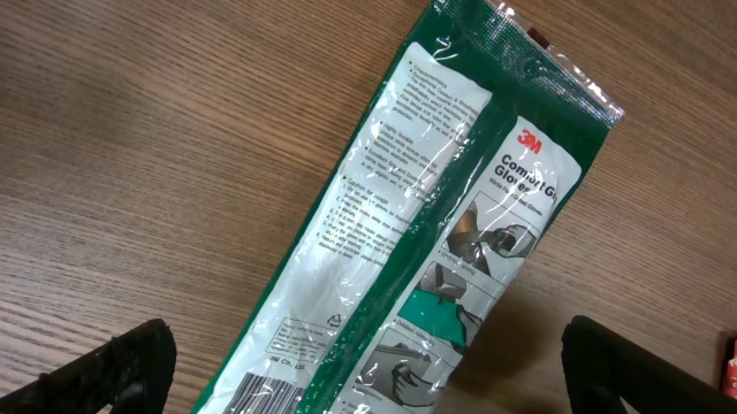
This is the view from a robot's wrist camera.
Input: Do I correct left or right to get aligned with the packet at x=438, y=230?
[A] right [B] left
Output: [A]
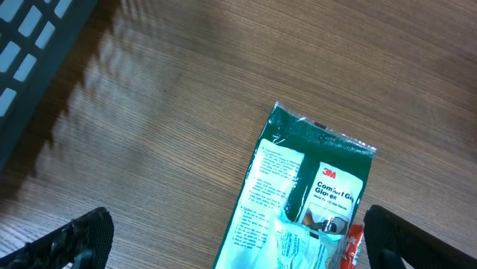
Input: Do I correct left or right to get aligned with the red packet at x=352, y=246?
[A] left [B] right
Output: [B]
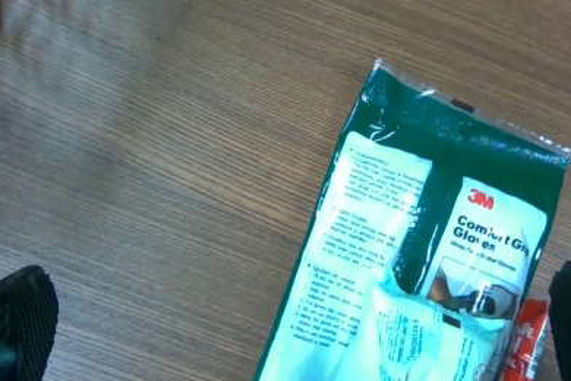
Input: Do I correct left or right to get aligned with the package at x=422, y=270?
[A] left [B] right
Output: [B]
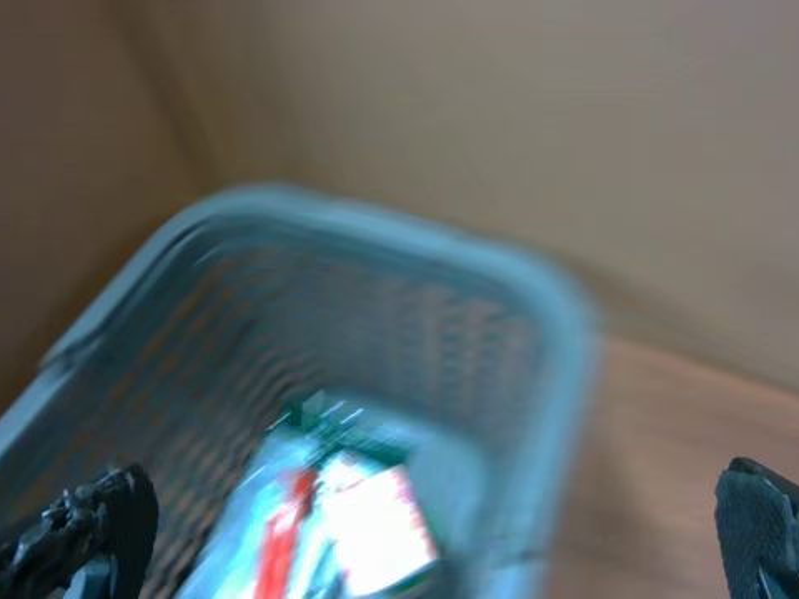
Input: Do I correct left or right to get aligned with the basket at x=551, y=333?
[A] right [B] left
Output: [A]
